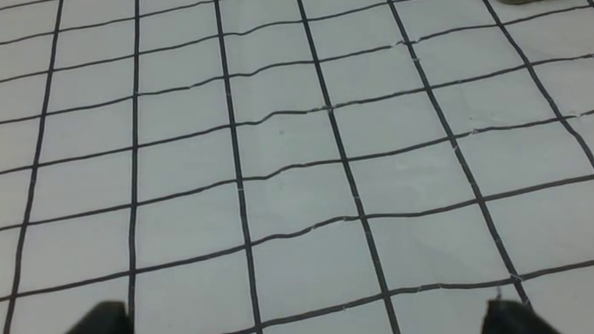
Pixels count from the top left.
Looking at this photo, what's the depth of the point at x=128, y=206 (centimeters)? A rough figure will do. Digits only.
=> 35
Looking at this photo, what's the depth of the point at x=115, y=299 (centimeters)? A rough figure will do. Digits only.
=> 31
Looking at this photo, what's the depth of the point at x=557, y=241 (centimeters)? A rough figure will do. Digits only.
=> 30
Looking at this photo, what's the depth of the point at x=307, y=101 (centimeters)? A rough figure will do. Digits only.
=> 38
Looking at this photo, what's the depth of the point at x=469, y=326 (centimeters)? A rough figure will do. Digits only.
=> 28
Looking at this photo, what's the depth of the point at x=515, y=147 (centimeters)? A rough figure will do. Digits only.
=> 34
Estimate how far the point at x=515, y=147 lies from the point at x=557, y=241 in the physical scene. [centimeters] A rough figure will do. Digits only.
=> 6
